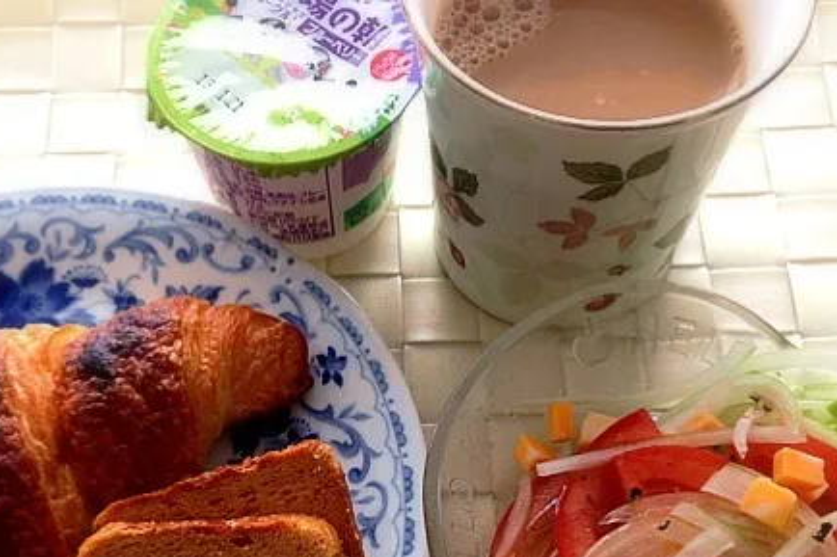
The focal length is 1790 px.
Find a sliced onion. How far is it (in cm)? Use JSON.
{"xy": [668, 442], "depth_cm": 39.5}
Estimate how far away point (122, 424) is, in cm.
40.2
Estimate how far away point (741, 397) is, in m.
0.407
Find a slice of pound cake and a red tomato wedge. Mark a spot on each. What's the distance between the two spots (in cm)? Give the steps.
Slice of pound cake: at (259, 496), depth ≈ 40.6 cm
Red tomato wedge: at (540, 552), depth ≈ 39.7 cm
Gap in the image plane ≈ 6.4 cm
Depth gap = 40.6 − 39.7 = 0.9 cm
Total distance = √(gap in the image plane² + depth gap²) = √(6.4² + 0.9²) = 6.5 cm
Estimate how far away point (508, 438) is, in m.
0.418
